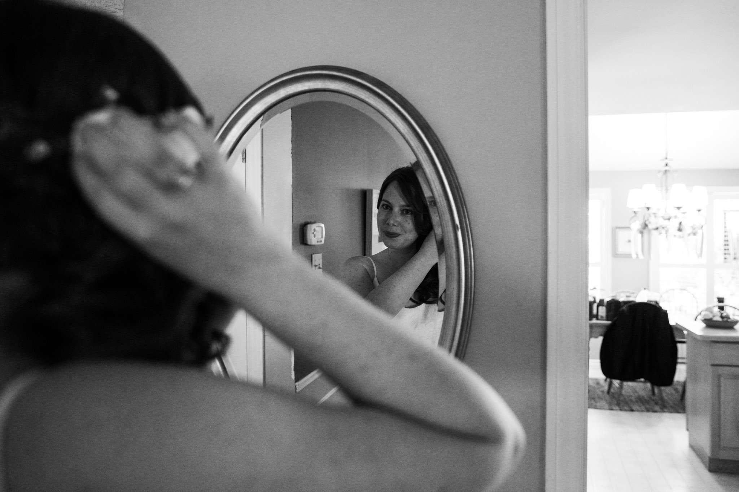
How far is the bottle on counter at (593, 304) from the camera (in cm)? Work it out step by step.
Edge pixels: (592, 288), (592, 320)
True span ≈ 31.1 cm
Span in the image = 320 - 288 = 32 px
Focal length ≈ 550 px
Distance from the camera = focal length × true span / span in the image = 550 × 31.1 / 32 = 534.5 cm
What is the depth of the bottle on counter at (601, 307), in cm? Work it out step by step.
Edge pixels: (601, 298), (601, 320)
True span ≈ 21.8 cm
Span in the image = 320 - 298 = 22 px
Distance from the camera = focal length × true span / span in the image = 550 × 21.8 / 22 = 545.0 cm
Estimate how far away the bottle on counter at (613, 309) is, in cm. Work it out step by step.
Edge pixels: (613, 298), (613, 320)
True span ≈ 21.6 cm
Span in the image = 320 - 298 = 22 px
Distance from the camera = focal length × true span / span in the image = 550 × 21.6 / 22 = 540.0 cm
